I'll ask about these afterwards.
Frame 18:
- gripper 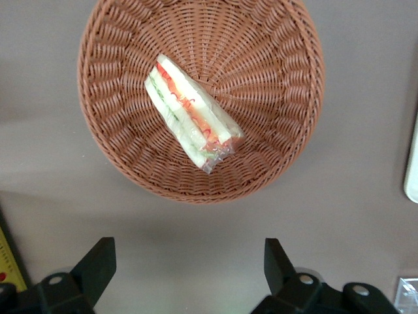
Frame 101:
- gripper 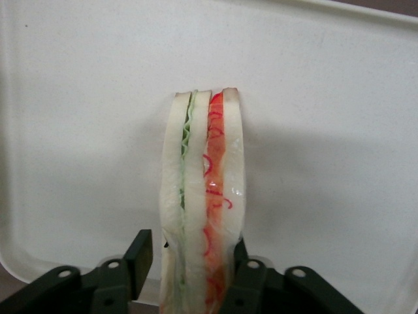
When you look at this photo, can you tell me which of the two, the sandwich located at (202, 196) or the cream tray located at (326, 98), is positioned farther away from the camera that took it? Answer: cream tray
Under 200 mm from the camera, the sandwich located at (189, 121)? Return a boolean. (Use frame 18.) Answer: false
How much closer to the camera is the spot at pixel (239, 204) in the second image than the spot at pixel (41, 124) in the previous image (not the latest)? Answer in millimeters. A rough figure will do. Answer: 237
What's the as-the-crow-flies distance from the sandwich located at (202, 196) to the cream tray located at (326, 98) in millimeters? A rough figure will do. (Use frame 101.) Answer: 120
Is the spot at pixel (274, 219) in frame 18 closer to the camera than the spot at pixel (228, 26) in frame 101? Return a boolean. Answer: false
